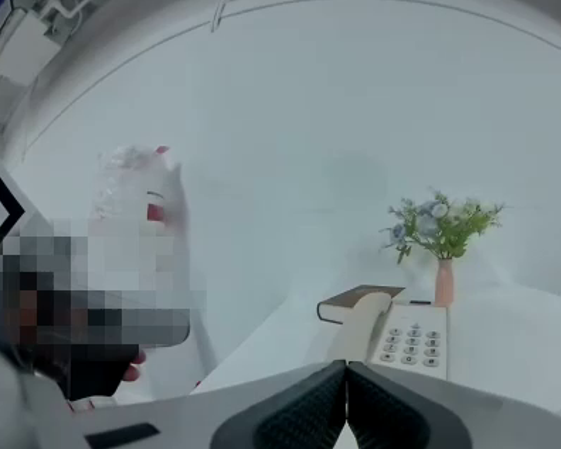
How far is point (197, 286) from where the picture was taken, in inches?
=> Roughly 33.6 inches.
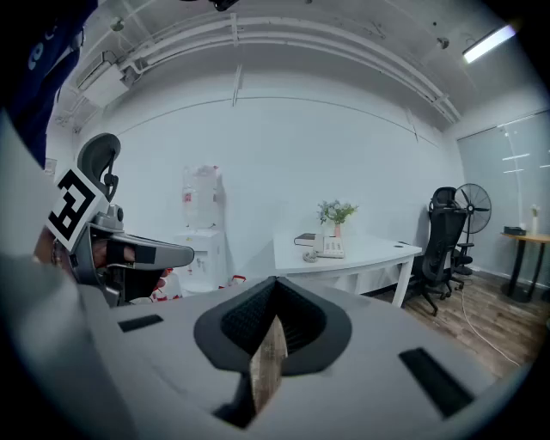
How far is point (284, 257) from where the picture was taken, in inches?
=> Roughly 24.8 inches.
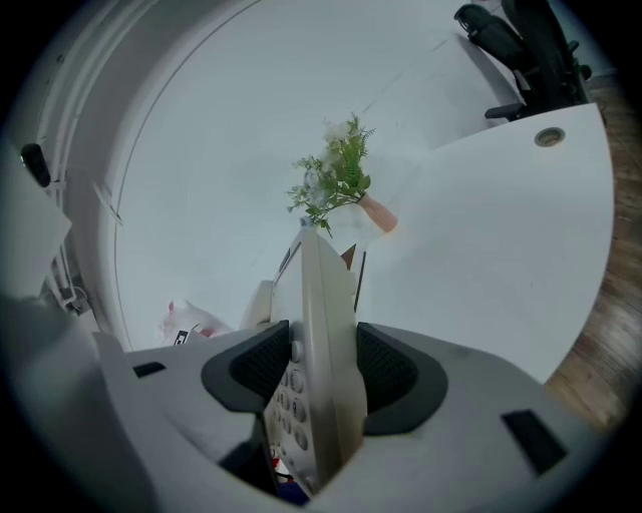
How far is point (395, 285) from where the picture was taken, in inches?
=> Roughly 11.2 inches.
